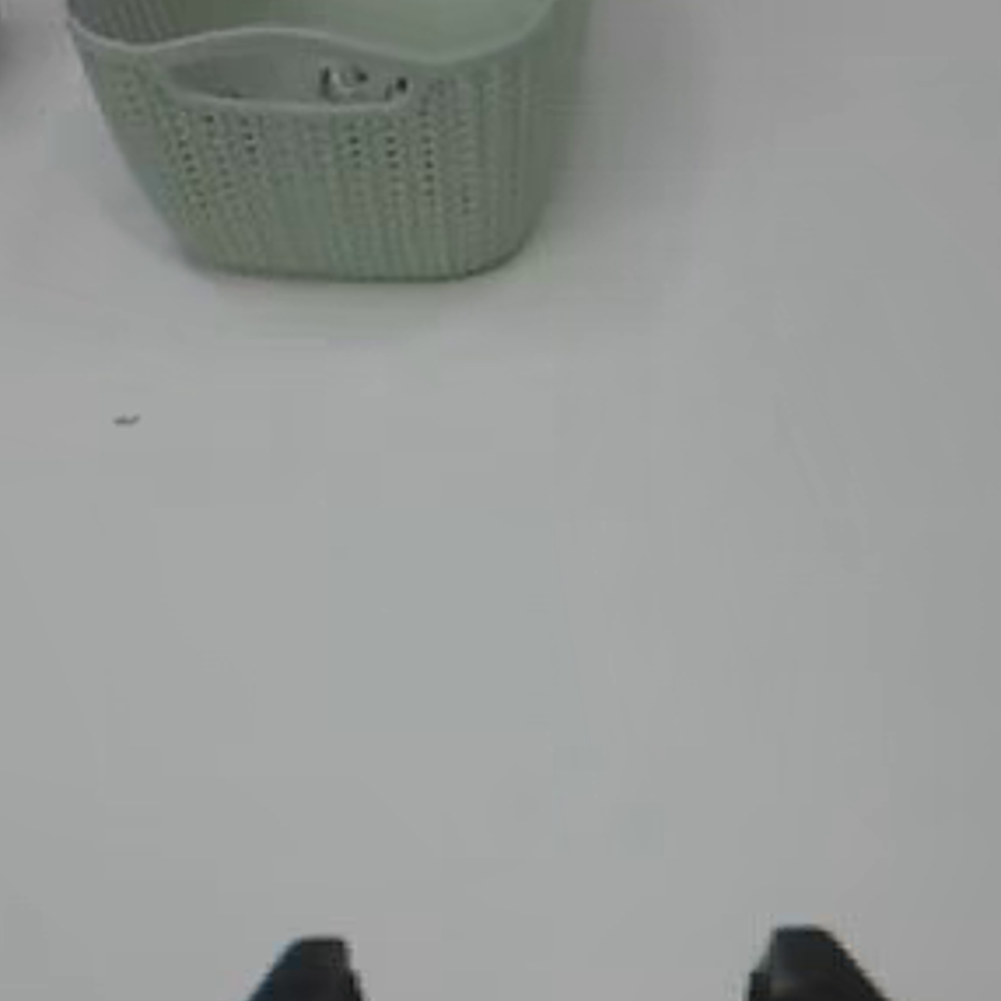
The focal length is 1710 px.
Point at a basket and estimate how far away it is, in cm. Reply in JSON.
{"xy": [267, 75], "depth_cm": 50.9}
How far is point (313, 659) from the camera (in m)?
0.462
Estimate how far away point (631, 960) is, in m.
0.402
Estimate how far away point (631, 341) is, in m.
0.541
